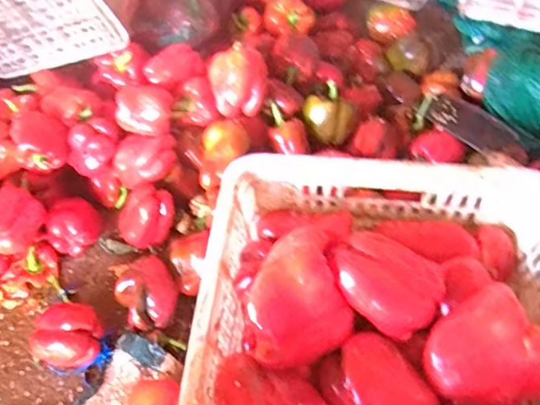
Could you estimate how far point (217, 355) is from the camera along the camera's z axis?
56.6cm

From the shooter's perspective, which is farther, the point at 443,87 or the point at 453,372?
the point at 443,87

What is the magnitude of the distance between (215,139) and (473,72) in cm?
54.5

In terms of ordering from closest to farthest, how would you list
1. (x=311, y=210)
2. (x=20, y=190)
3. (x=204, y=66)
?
(x=311, y=210) → (x=20, y=190) → (x=204, y=66)

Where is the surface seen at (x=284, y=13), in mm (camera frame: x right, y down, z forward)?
(30, -403, 1158)

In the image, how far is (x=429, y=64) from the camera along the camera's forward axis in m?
1.165

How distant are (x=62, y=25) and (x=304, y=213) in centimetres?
59.7

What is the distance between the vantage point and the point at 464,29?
46.99 inches

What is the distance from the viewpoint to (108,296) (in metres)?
0.938

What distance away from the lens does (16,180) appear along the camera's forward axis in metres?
0.923

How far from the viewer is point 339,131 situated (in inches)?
40.31

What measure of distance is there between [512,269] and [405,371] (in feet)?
0.640

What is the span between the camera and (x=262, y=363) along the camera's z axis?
0.550m

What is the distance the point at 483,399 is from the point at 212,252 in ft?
0.969

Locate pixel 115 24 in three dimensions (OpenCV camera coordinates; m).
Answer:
(-0.273, -0.314, 0.943)

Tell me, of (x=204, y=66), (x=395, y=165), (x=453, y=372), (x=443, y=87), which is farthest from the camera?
(x=443, y=87)

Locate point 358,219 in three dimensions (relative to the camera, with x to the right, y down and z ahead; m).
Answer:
(0.112, 0.022, 0.694)

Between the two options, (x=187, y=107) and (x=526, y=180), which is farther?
(x=187, y=107)

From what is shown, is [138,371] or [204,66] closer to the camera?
[138,371]

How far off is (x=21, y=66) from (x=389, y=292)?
874 millimetres

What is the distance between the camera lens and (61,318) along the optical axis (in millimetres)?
785

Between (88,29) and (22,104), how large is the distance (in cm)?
19.0

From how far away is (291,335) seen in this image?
1.803 ft
